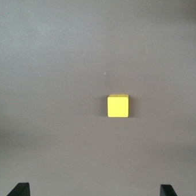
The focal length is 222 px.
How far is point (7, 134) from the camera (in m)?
0.631
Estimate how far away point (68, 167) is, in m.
0.632
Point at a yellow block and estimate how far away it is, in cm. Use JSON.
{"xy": [117, 105], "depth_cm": 53.4}
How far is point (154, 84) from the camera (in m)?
0.561
